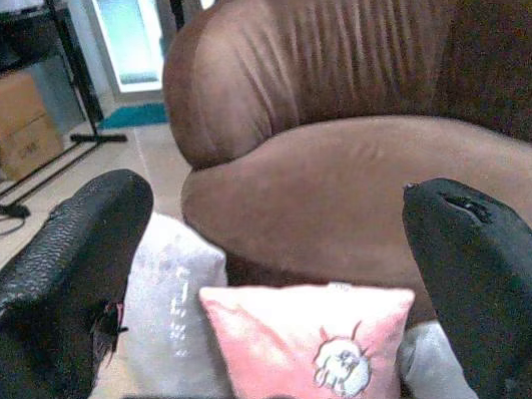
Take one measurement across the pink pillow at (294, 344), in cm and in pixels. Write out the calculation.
Physical size ≈ 24.8 cm
Endpoints: (218, 344), (399, 344)
Size in pixels = 399 − 218 = 181 px
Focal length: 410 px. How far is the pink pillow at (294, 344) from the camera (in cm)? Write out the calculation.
Depth = focal length × physical size ÷ size in pixels = 410 × 24.8 ÷ 181 = 56.2 cm
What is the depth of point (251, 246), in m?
0.68
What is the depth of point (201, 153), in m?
0.89
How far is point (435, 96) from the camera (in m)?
0.94
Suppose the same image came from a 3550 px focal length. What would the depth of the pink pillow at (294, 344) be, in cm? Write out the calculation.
Depth = focal length × physical size ÷ size in pixels = 3550 × 24.8 ÷ 181 = 486.4 cm
